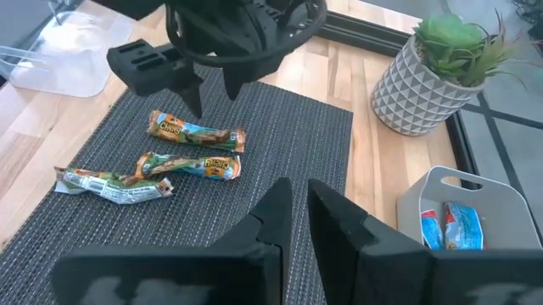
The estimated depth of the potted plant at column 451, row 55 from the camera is thirty-eight centimetres.
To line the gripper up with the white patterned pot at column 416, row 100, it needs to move twenty-one centimetres right.
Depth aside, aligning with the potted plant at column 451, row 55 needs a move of twenty-four centimetres right and five centimetres up.
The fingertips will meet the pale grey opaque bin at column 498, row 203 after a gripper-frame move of thirty centimetres right, fourteen centimetres down and twenty-three centimetres forward.
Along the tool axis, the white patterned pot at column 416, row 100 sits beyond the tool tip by thirty-three centimetres.
